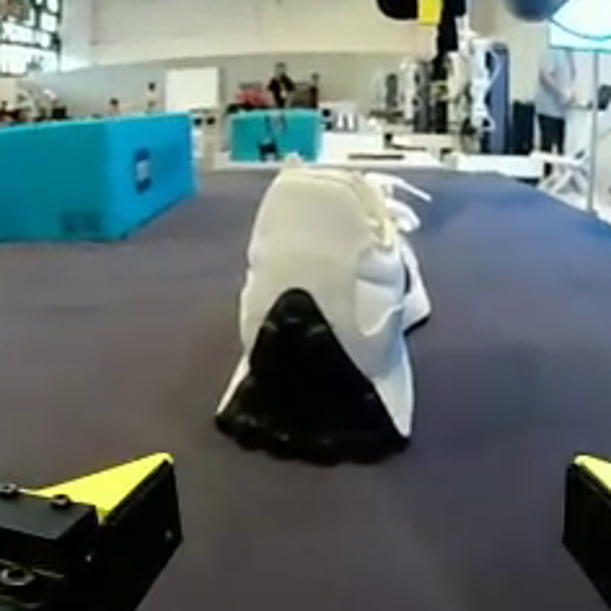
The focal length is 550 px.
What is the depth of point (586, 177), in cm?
386.0
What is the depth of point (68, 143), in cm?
53.7
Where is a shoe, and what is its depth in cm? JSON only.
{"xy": [322, 304], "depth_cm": 21.5}
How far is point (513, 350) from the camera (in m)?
0.340
